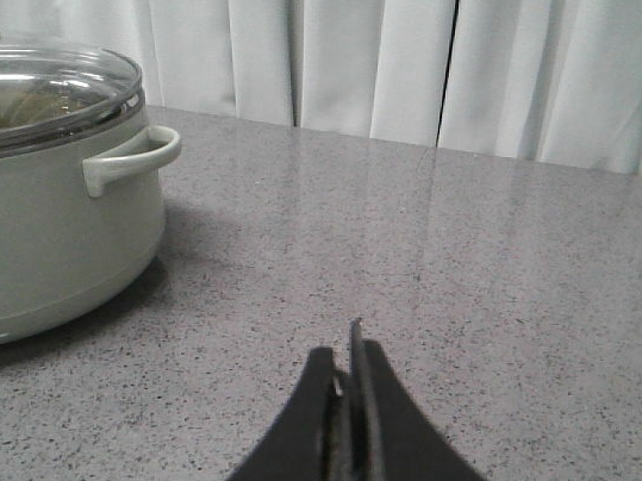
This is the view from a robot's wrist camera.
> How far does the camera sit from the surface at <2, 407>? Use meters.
0.342 m
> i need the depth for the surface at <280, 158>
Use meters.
0.696 m
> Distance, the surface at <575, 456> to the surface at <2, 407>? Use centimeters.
32.2 cm
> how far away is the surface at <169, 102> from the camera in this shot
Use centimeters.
85.3 cm
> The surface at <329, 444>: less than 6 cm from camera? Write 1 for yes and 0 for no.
0
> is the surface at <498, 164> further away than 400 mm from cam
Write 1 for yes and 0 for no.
1
